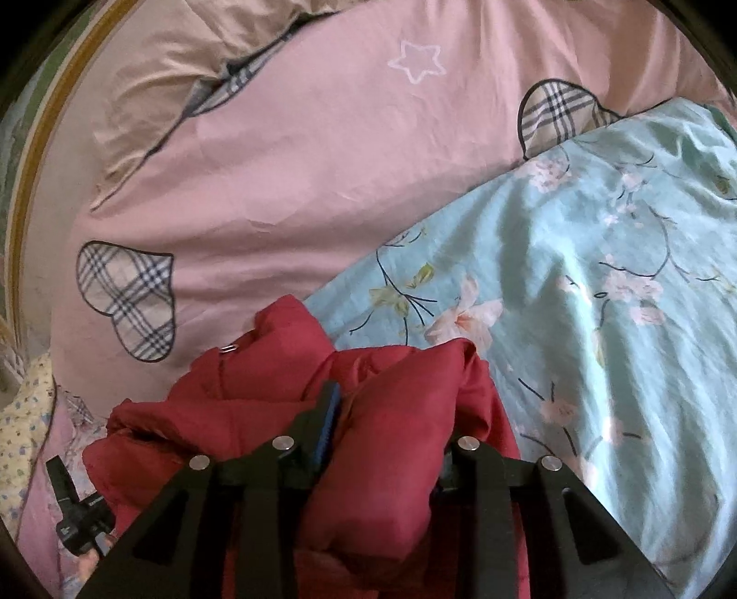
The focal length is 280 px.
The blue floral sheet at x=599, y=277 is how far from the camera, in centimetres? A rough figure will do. Roughly 16 cm from the viewpoint.
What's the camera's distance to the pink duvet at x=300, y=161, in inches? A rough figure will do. About 9 in from the camera.
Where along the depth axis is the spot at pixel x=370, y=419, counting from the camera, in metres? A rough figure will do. 0.08 m or so.
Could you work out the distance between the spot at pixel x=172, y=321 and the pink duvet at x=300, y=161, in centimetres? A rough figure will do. Roughly 26 cm in a straight line.
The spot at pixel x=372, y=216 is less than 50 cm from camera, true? Yes
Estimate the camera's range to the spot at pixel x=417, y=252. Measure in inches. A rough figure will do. The spot at pixel x=417, y=252 sits about 10 in away.
